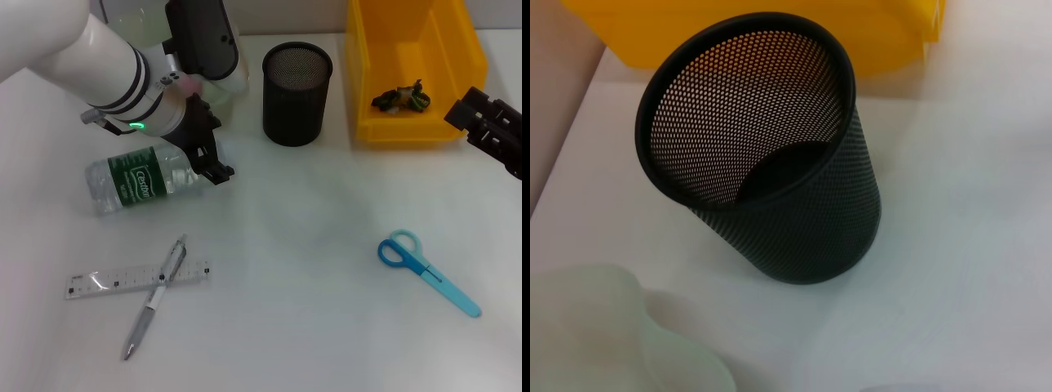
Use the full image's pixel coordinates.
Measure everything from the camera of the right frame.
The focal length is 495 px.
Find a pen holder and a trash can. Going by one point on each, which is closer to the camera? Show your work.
Pen holder: at (767, 156), depth ≈ 27.8 cm
Trash can: at (775, 34), depth ≈ 20.2 cm
Compare the depths: 20.2 < 27.8
Closer: trash can
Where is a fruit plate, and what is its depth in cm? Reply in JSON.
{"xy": [613, 338], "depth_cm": 24.3}
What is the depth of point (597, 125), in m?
0.339
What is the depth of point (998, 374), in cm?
21.1
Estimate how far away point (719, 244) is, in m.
0.275
